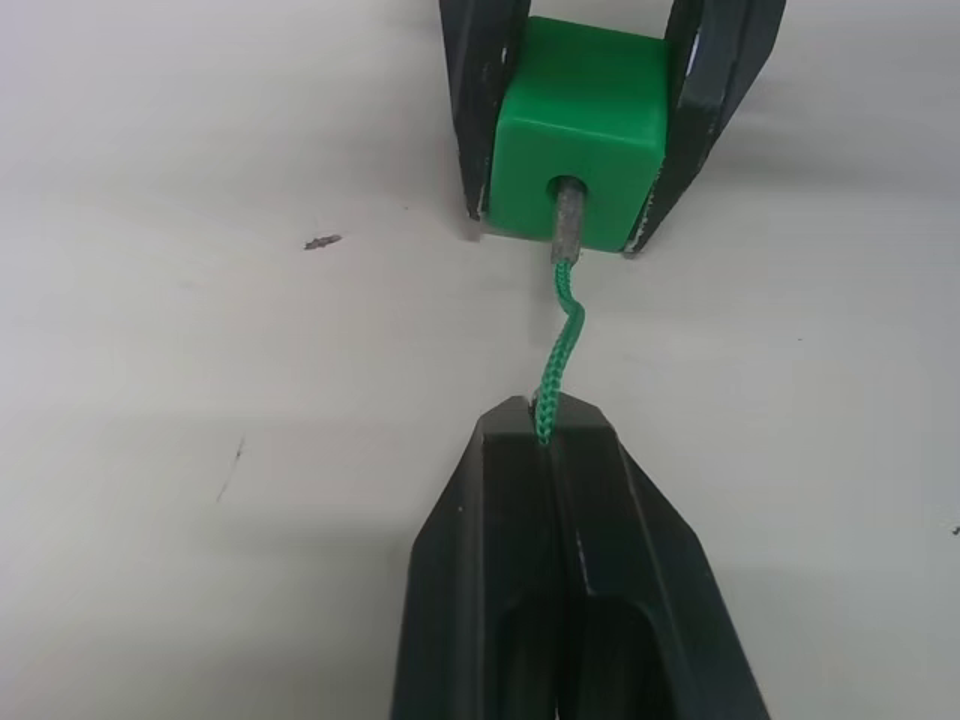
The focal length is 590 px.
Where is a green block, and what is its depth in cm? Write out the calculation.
Location: (585, 104)
Opposite edges: (498, 120), (663, 150)
Size in the image = sqrt((663 - 498)**2 + (150 - 120)**2) = 168 px
Actual size ~ 2.7 cm
Distance from the camera = focal length * actual size / size in the image = 590 * 2.7 / 168 = 9.5 cm
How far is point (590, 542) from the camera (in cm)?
6.2
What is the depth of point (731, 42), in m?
0.094
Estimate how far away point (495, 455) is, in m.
0.072
